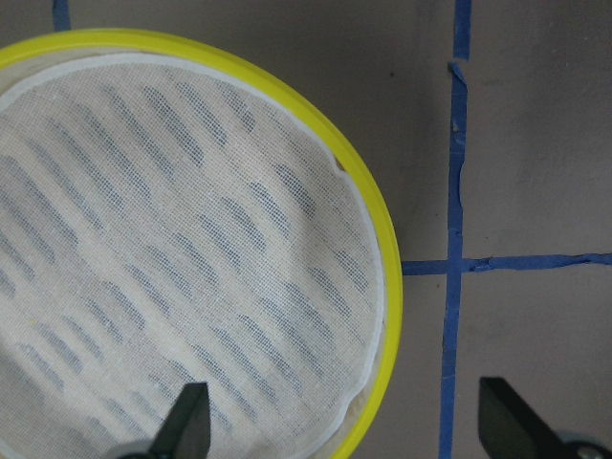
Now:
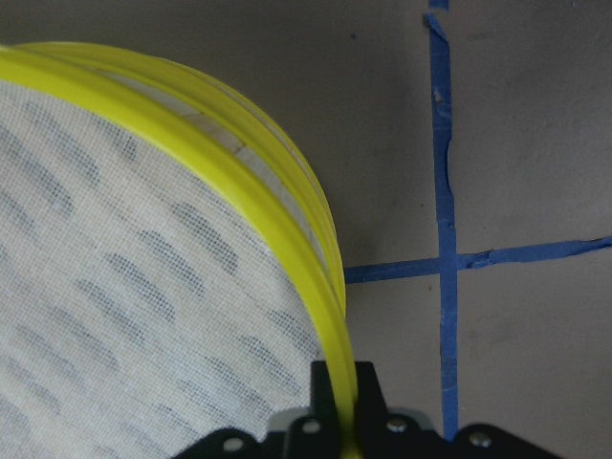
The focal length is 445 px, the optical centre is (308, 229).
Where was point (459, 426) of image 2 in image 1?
[455, 412]
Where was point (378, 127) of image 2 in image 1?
[405, 148]
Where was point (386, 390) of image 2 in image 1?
[394, 374]
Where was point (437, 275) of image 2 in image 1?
[445, 275]
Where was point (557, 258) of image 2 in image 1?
[544, 269]
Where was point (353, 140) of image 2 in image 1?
[385, 156]
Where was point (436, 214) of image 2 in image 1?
[447, 223]
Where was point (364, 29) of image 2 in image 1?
[401, 69]
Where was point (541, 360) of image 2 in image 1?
[528, 358]
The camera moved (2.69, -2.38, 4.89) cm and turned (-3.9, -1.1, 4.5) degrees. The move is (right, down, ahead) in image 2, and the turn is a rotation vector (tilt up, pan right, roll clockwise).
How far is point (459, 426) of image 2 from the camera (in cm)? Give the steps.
Same point in image 1: (455, 412)
Lens distortion: small
Without the rotation = (455, 412) rotated by (3.9, 1.1, -4.5) degrees = (473, 367)
Parallax in y = 367 - 426 = -59 px
Pixels from centre = 367 - 229 = 138 px
Depth = (focal length · move down - pixels from centre · move ahead) / parallax = (445 · (-2.38) - 138 · 4.89) / (-59) = (-1059.1 - 674.82) / (-59) = -1733.92 / (-59) = 29.4 cm
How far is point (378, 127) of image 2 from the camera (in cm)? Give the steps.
Same point in image 1: (405, 148)
Lens distortion: small
Without the rotation = (405, 148) rotated by (3.9, 1.1, -4.5) degrees = (408, 108)
Parallax in x = 408 - 378 = 30 px
Pixels from centre = 408 - 308 = 100 px
Depth = (focal length · move right - pixels from centre · move ahead) / parallax = (445 · 2.69 - 100 · 4.89) / 30 = (1197.05 - 489) / 30 = 708.05 / 30 = 23.6 cm
